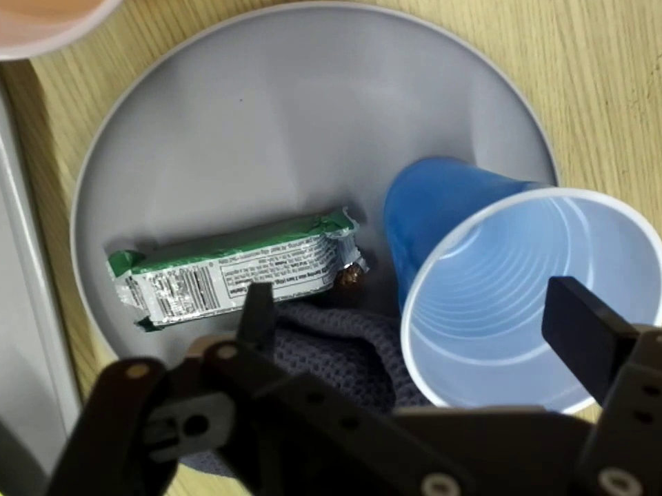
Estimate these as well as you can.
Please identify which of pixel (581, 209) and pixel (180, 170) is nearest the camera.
Pixel (581, 209)
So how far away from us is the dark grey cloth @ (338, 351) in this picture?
24.1 cm
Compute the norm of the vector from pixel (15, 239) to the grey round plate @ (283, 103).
16.0 cm
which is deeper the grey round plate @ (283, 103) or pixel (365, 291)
Pixel (365, 291)
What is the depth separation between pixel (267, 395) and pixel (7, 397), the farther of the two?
21.8 cm
